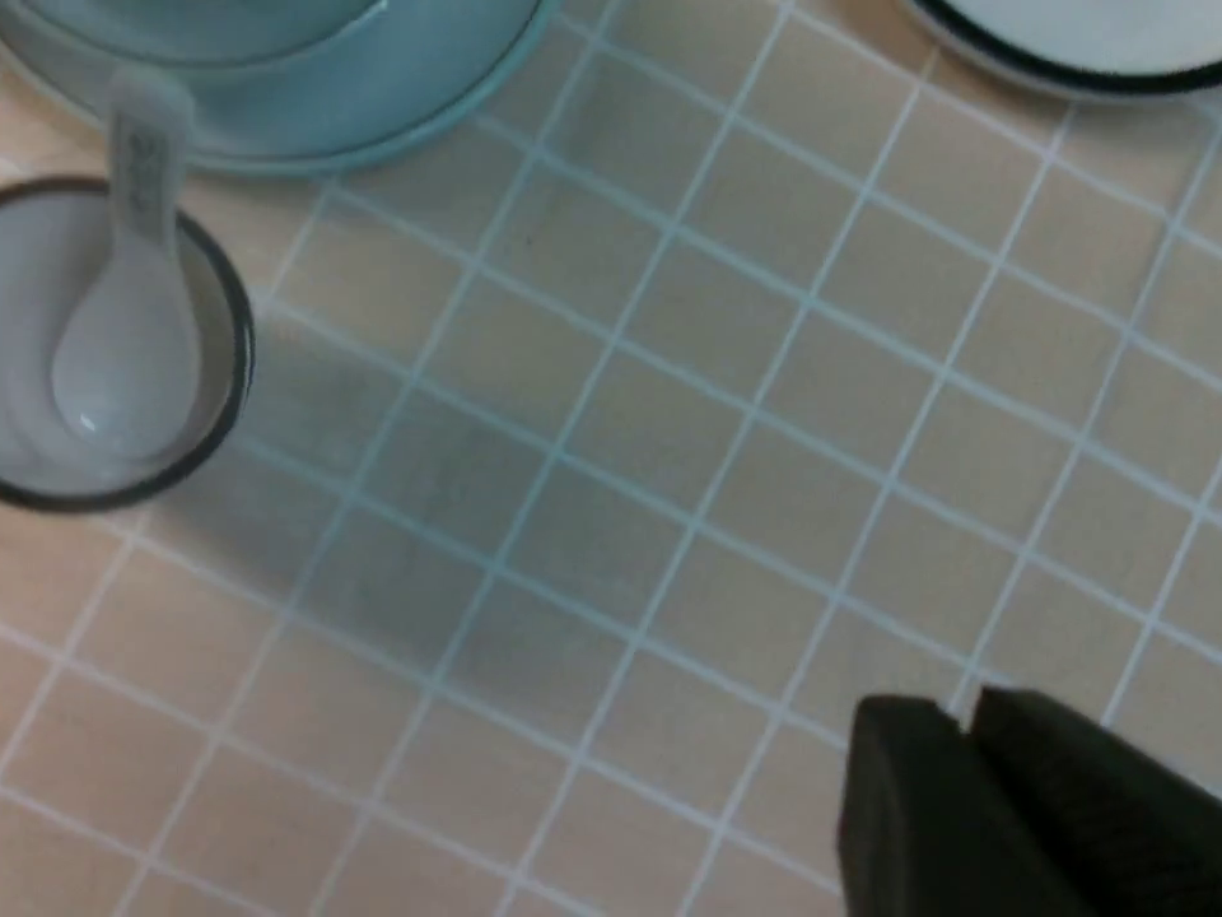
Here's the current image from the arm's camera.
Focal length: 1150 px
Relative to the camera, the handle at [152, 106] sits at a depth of twenty-two centimetres.
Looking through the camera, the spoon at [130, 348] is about twenty-nine centimetres away.
